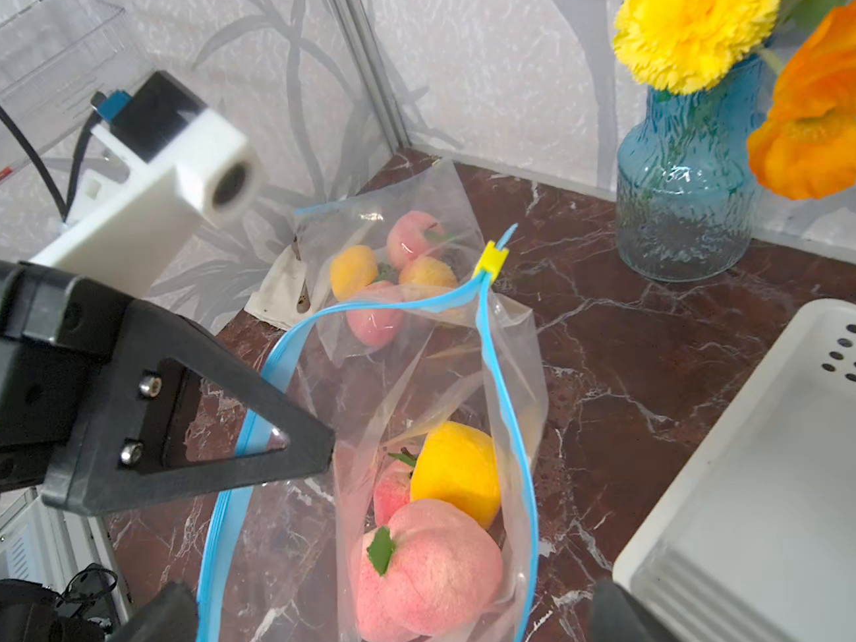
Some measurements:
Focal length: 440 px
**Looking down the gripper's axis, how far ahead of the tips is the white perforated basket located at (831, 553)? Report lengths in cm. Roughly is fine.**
Approximately 15 cm.

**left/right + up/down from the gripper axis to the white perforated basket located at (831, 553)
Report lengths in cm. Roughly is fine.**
Move the gripper 31 cm to the right and 17 cm down.

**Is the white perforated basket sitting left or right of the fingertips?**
Going by the photo, right.

